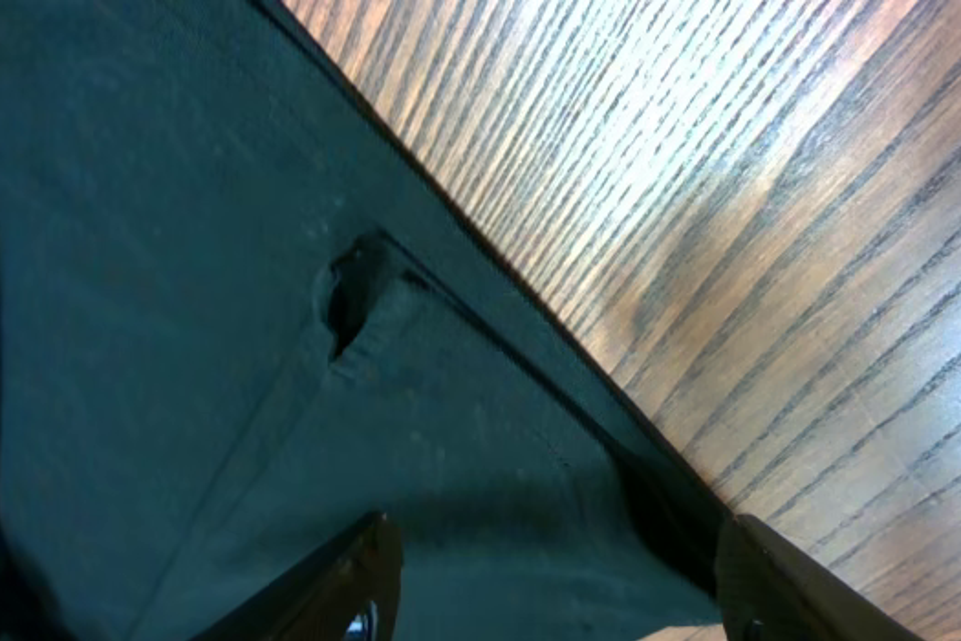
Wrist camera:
(1) How far the fingers are from the black fabric near column 222, row 414, in centimetres?
Solution: 18.8cm
